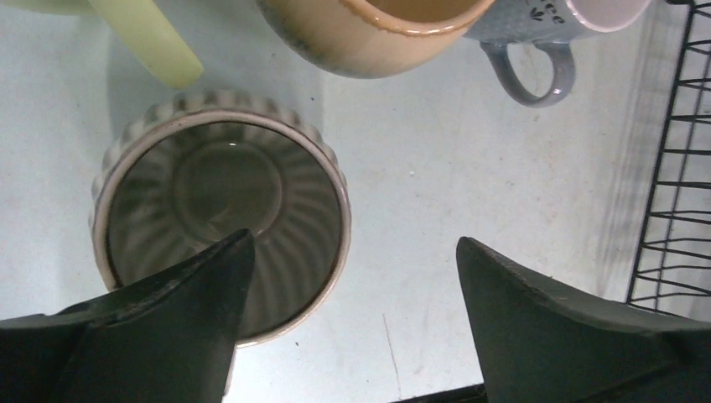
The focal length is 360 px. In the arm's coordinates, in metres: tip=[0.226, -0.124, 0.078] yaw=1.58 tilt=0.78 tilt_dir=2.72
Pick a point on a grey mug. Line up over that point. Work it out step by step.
Grey mug: at (544, 23)
Spot straight below the gripper: (347, 241)
Offset right in the image ≈ 0.092 m
Offset up in the image ≈ 0.095 m
Image right, in the arm's axes = (cos(yaw), sin(yaw)) = (cos(1.58), sin(1.58)) = (-0.009, 1.000)
Image up, in the arm's axes = (-sin(yaw), cos(yaw)) = (-1.000, -0.009)
Move = offset right * image right + offset up * image up = 0.092 * (-0.009, 1.000) + 0.095 * (-1.000, -0.009) = (-0.096, 0.091) m
New position = tip + move = (0.226, -0.124) + (-0.096, 0.091) = (0.130, -0.033) m
Length of the move = sqrt((-0.096)^2 + 0.091^2) = 0.132 m
Lined up before moving (within 0.02 m)? 0.132 >= 0.02, so no
